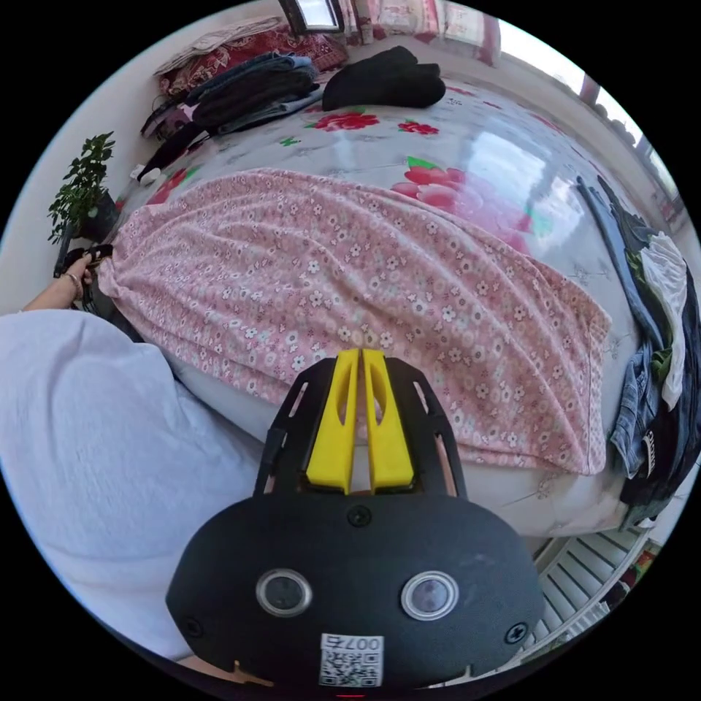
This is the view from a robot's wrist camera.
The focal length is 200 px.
Q1. How far into the scene is the spot at <184, 396>, counting from the camera? No need to be exact.
A1. 278 millimetres.

Q2. How far into the scene is the spot at <452, 234>, counting from the camera? No need to be exact.
A2. 208 millimetres.

Q3. How far into the scene is the spot at <392, 255>, counting from the camera? No need to be exact.
A3. 222 millimetres.

Q4. How far into the scene is the spot at <512, 297>, counting from the camera? No need to be exact.
A4. 198 millimetres.

Q5. How far into the scene is the spot at <458, 280>, counting from the camera? No need to be exact.
A5. 207 millimetres.

Q6. How far into the scene is the spot at <494, 439>, counting from the camera? No need to be exact.
A6. 205 millimetres.

